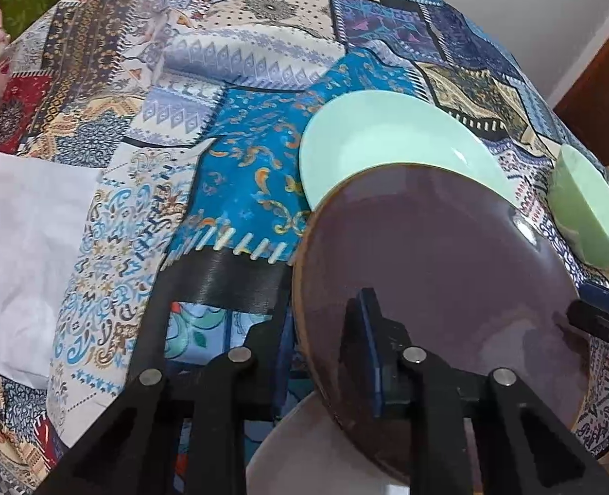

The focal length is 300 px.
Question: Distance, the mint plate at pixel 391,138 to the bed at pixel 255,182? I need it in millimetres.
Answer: About 121 millimetres, straight-line.

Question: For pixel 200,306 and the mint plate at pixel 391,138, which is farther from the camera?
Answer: The more distant is the mint plate at pixel 391,138.

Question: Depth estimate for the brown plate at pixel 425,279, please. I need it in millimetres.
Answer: It's 145 millimetres away.

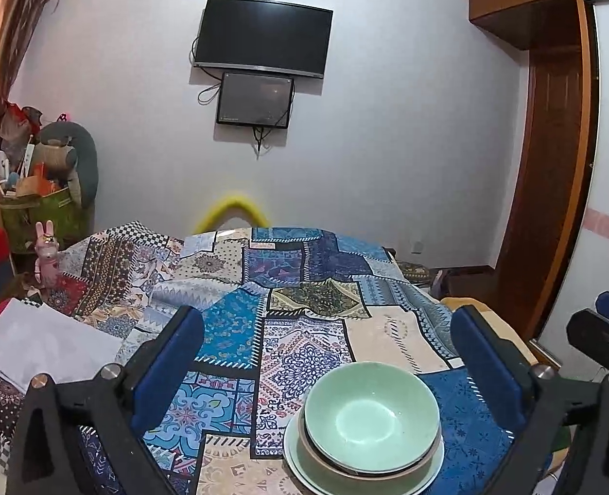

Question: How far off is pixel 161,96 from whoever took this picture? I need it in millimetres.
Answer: The depth is 1380 millimetres.

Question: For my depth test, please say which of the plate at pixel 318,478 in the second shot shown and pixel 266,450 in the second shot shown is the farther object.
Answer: Probably pixel 266,450 in the second shot shown.

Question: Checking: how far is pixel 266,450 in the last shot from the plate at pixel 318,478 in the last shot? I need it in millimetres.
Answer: Around 98 millimetres, point to point.

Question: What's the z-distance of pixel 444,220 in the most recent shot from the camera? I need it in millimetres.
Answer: 2045 millimetres from the camera.

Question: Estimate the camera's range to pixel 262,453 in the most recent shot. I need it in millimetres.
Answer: That's 309 millimetres.

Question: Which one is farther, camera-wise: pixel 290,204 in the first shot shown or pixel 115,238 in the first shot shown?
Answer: pixel 115,238 in the first shot shown

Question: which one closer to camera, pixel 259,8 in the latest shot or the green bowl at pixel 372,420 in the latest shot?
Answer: The green bowl at pixel 372,420 in the latest shot.

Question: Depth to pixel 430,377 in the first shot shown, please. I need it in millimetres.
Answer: Roughly 67 millimetres.

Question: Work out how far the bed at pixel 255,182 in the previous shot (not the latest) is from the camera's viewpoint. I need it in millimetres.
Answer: Around 163 millimetres.

